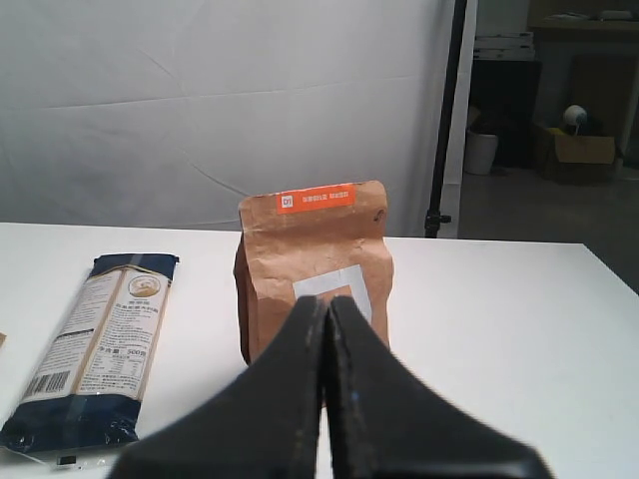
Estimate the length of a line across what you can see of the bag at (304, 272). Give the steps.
Physical span ≈ 12.2 cm
Opposite edges: (236, 279), (391, 264)
Span in the image = √((391 - 236)² + (279 - 264)²) = 156 px
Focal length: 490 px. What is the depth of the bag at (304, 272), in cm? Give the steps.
Depth = focal length · physical span / span in the image = 490 · 12.2 / 156 = 38.3 cm
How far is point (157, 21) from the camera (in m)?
0.82
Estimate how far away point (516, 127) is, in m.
2.98
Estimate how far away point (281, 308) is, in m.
0.34
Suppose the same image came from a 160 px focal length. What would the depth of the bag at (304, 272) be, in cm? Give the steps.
Depth = focal length · physical span / span in the image = 160 · 12.2 / 156 = 12.5 cm
